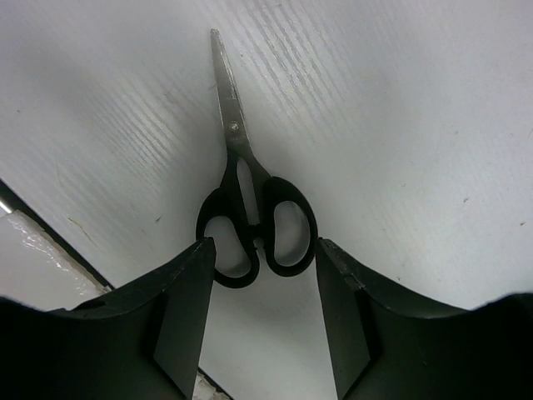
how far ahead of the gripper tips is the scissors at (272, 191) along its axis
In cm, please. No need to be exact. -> about 2 cm
